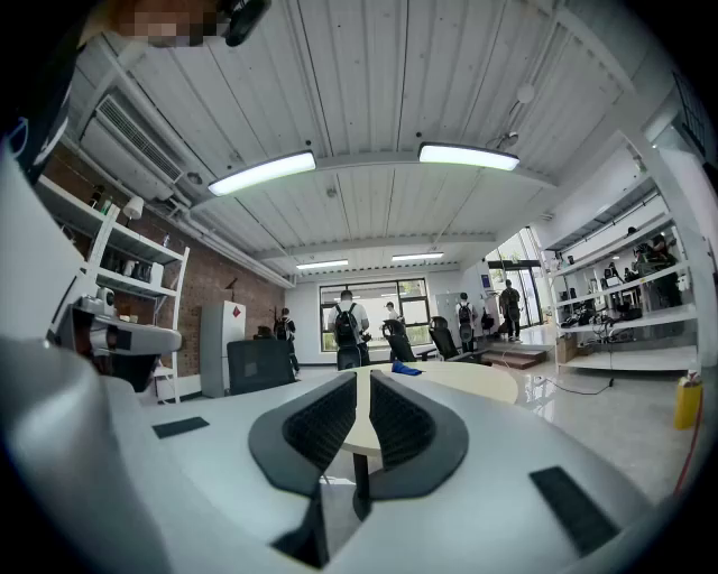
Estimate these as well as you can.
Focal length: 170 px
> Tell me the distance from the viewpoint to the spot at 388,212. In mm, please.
around 2708 mm
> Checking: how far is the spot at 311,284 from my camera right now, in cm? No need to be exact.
around 509 cm
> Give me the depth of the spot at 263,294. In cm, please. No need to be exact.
around 405 cm
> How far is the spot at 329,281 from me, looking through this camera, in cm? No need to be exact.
around 506 cm
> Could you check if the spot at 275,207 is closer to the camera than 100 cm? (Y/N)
N
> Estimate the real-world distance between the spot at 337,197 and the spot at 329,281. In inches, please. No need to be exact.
around 120 in
